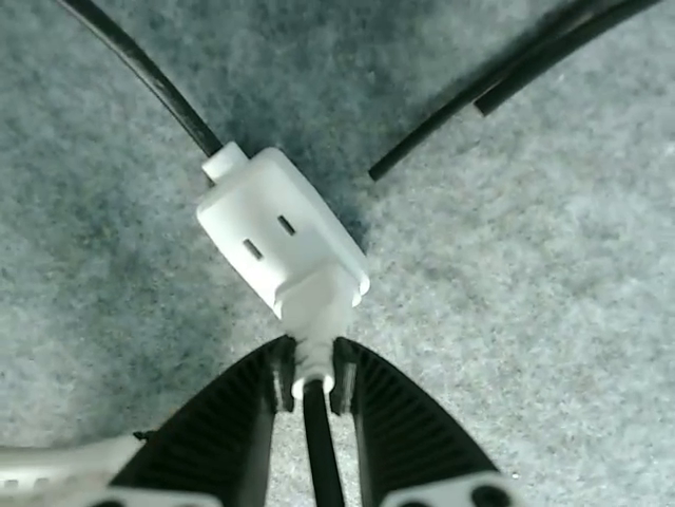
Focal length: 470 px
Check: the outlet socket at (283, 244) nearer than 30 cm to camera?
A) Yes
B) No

A) Yes

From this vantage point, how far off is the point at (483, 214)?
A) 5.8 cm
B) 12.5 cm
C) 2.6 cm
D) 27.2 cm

B) 12.5 cm

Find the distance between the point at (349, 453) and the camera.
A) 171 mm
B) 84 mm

A) 171 mm

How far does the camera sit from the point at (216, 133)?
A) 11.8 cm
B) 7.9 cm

A) 11.8 cm

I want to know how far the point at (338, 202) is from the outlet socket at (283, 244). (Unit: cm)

1.8 cm

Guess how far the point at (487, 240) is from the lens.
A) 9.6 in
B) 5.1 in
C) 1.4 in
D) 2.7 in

B) 5.1 in

